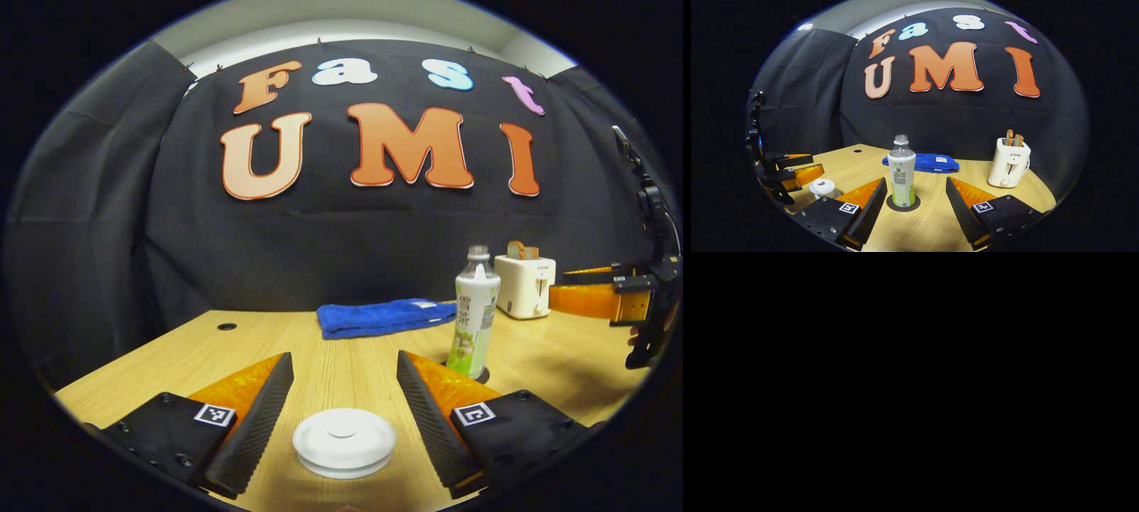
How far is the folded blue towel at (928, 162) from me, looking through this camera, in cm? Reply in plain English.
It's about 47.6cm away.

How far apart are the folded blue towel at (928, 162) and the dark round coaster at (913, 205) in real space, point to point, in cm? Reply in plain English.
Around 24.7cm, point to point.

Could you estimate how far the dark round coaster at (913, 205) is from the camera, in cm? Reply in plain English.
Estimated at 24.4cm.

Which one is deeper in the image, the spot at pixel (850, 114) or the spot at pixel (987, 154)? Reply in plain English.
The farther one is the spot at pixel (850, 114).

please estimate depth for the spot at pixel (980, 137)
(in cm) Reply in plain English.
Roughly 43.7cm from the viewpoint.

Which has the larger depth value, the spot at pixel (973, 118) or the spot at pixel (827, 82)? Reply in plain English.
The spot at pixel (827, 82) is further.

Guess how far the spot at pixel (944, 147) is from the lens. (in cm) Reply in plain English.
Depth: 52.5cm.

